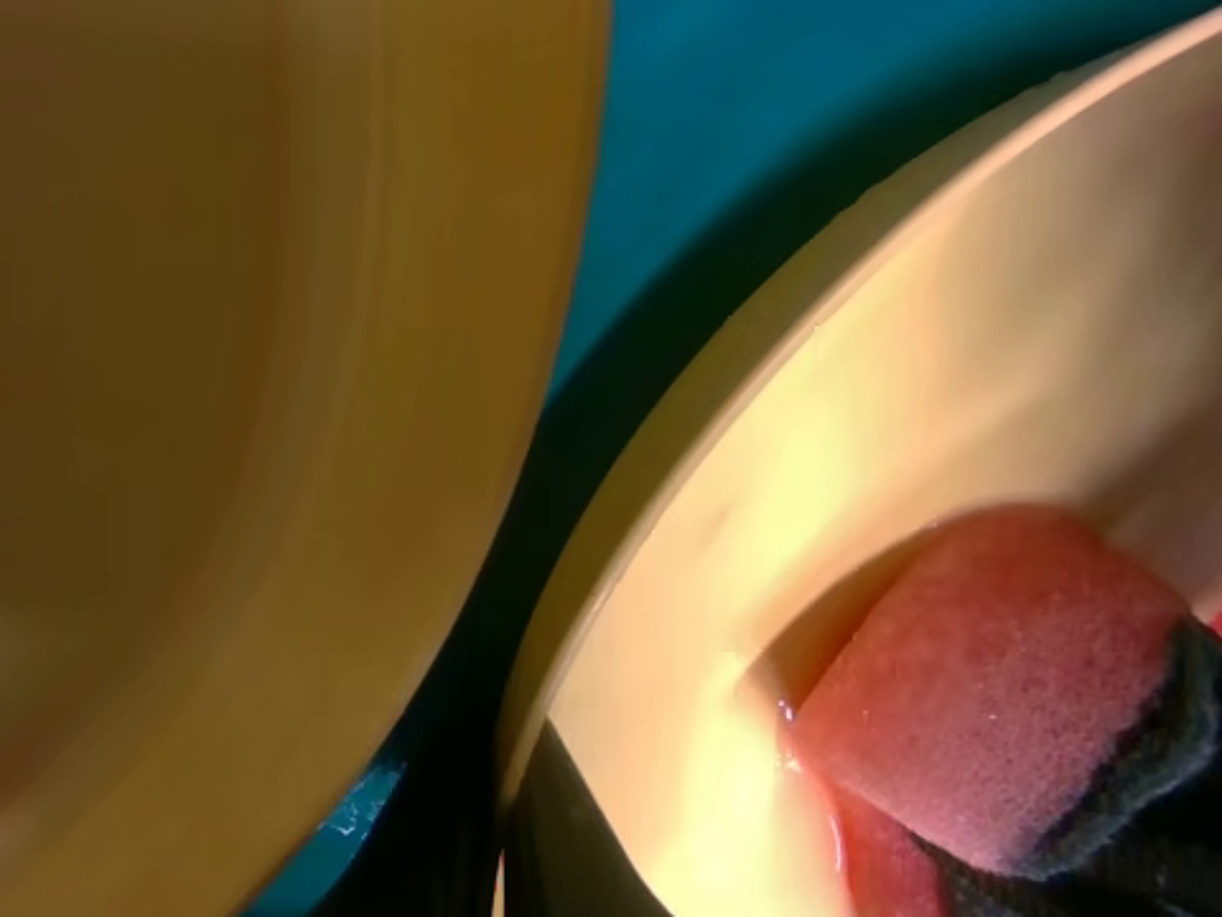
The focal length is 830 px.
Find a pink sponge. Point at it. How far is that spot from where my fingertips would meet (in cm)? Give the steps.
Where the fingertips would meet: pixel (483, 755), depth ≈ 9.5 cm
Pink sponge: pixel (1011, 709), depth ≈ 10.5 cm
Forward = object depth - fingertip depth = 10.5 - 9.5 = 1.0 cm
Right of the fingertips ≈ 6.8 cm
Down from the fingertips ≈ -0.2 cm
Distance = √(forward² + right² + down²) = √(1.0² + 6.8² + (-0.2)²) = 6.9 cm
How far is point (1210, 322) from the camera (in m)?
0.11
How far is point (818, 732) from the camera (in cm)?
11.6
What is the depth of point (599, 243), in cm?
8.3
